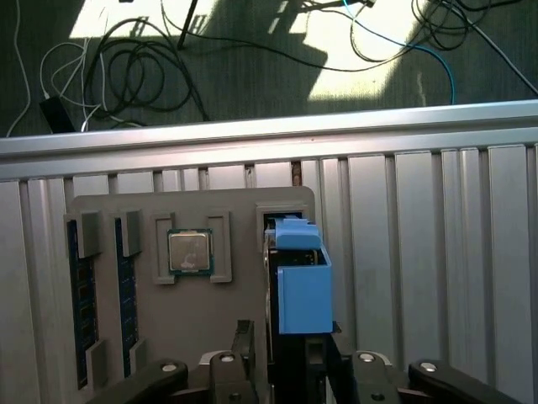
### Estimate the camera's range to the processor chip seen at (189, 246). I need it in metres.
I'd estimate 0.268 m.

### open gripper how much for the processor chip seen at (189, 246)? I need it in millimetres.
34 mm

